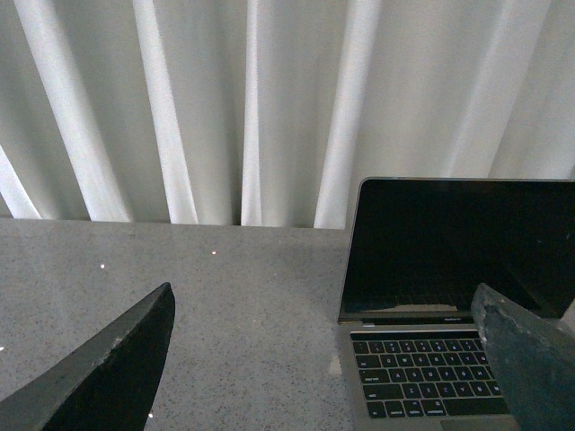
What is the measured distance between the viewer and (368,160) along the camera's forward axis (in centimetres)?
60.1

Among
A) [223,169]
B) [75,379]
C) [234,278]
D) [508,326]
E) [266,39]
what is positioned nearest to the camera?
[75,379]

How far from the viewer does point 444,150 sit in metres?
0.568

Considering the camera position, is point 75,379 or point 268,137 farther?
point 268,137

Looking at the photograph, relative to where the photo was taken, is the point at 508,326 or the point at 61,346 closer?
the point at 508,326

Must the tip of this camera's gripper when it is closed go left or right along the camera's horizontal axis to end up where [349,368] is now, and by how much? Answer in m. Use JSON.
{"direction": "right", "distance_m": 0.060}

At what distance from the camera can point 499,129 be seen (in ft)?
1.765

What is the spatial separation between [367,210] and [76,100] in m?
0.436

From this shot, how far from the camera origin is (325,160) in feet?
1.873

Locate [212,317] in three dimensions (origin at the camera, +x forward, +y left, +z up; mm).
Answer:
(455, 95, -122)

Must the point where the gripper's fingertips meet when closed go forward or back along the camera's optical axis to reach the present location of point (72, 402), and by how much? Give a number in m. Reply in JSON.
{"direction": "back", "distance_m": 0.042}

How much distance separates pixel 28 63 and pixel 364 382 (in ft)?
2.051

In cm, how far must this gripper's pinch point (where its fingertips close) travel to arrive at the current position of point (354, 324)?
36.9

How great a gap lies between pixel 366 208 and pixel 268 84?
247 mm

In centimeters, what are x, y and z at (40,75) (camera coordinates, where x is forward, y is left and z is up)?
(49.7, 34.5, 20.3)

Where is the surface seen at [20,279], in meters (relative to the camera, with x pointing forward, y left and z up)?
(0.500, 0.376, -0.083)

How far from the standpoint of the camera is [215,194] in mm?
604

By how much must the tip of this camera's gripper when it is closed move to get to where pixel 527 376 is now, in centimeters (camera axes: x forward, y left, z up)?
(-2.2, -4.5, -1.3)

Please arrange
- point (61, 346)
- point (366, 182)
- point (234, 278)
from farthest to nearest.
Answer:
1. point (234, 278)
2. point (61, 346)
3. point (366, 182)

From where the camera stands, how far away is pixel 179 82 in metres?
0.480

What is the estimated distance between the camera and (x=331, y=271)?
0.544m

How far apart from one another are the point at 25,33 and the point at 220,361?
490 millimetres

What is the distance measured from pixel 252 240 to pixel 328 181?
15.9 cm

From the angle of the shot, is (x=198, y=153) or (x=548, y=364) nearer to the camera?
(x=548, y=364)

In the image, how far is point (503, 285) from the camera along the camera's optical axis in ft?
1.413

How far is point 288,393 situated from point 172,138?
1.250 ft

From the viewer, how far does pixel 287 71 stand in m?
0.501
